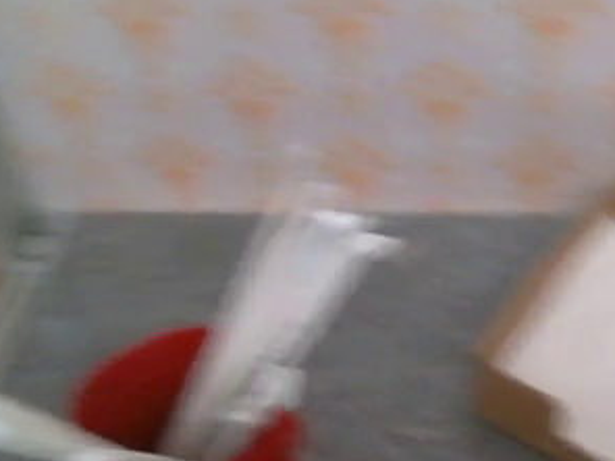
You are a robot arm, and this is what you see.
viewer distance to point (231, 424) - 39 cm
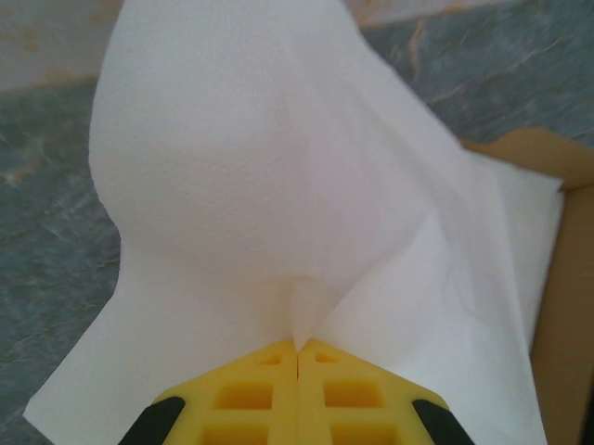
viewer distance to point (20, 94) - 24 cm
